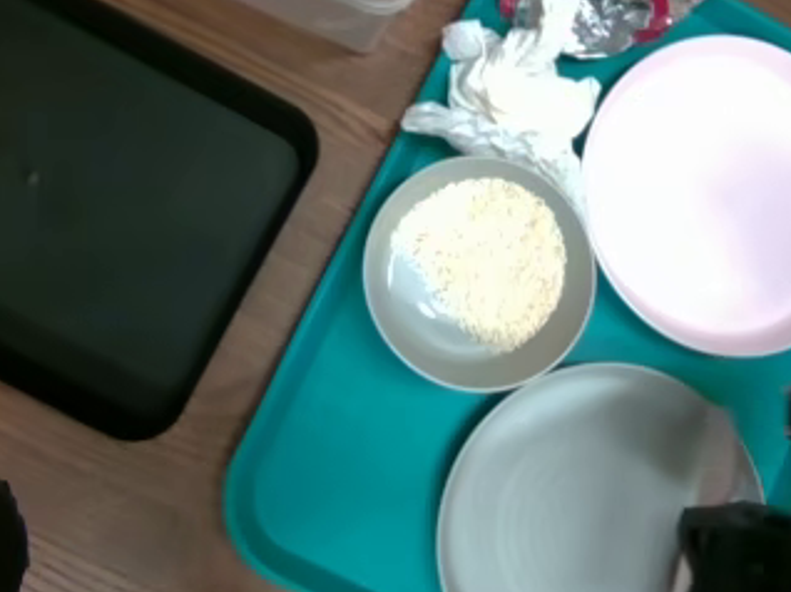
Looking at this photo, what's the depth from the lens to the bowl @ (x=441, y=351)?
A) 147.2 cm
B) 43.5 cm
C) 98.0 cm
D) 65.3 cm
B)
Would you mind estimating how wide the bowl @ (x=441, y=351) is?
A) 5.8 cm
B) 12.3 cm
B)
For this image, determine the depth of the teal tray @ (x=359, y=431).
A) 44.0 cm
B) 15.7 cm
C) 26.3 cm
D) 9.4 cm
A)
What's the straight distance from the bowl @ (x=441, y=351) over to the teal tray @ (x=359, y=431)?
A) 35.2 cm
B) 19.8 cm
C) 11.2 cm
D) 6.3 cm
D)
